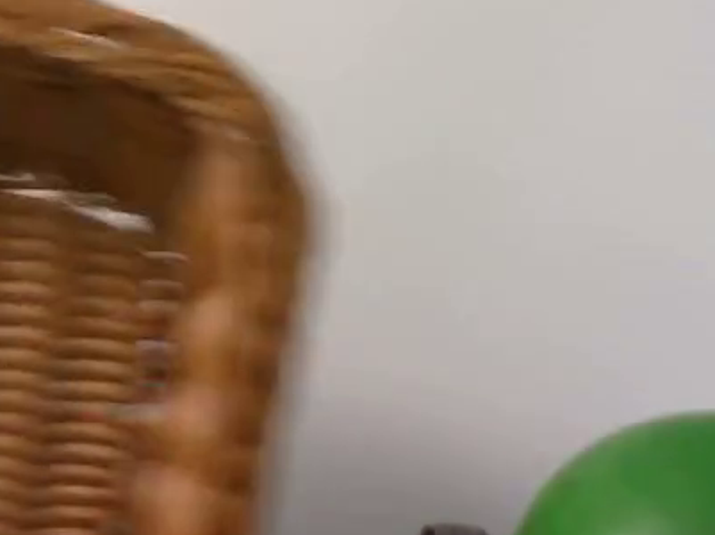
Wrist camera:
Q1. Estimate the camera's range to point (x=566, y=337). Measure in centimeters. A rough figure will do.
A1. ~36 centimeters

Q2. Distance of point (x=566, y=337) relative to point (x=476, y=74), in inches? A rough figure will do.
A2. ~4 inches

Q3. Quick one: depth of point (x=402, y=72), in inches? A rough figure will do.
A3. ~15 inches

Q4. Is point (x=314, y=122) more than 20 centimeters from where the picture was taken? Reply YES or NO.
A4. YES

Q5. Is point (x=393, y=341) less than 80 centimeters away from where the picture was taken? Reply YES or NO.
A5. YES

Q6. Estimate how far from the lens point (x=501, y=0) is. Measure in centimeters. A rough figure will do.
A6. ~40 centimeters

